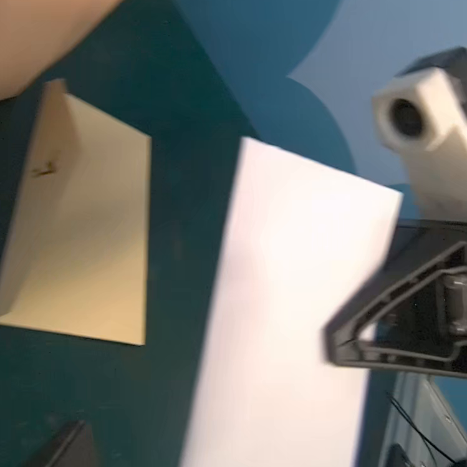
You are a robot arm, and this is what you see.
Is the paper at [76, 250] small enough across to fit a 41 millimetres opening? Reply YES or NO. NO.
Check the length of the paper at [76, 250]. 185 millimetres.
